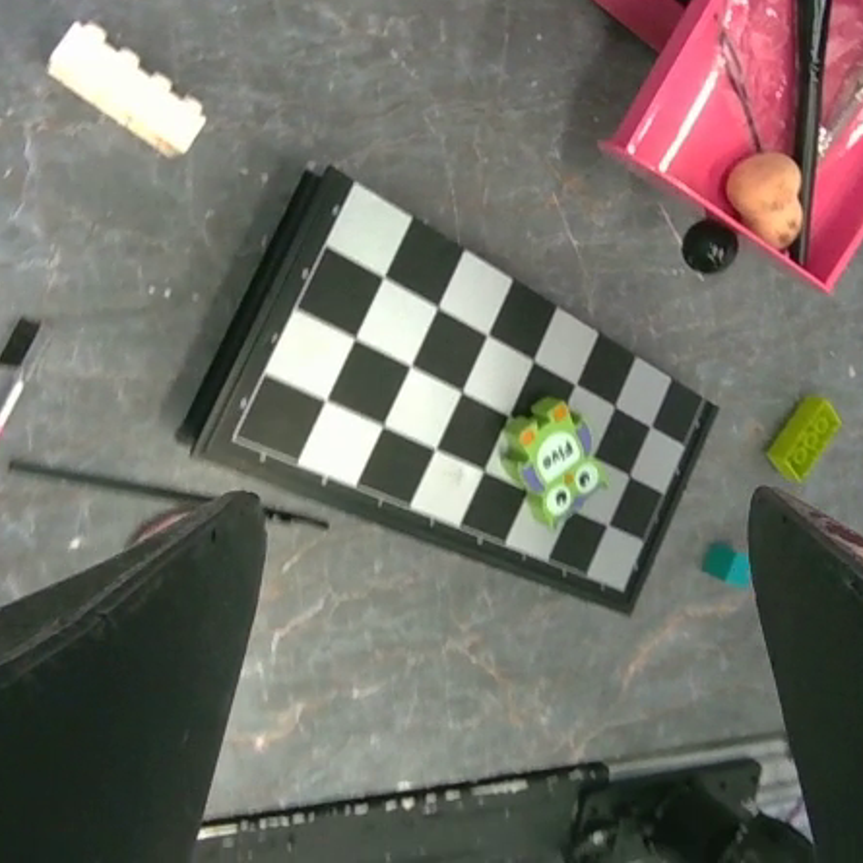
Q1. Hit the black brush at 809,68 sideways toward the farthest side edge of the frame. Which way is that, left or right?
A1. left

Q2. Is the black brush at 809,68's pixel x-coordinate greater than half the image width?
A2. yes

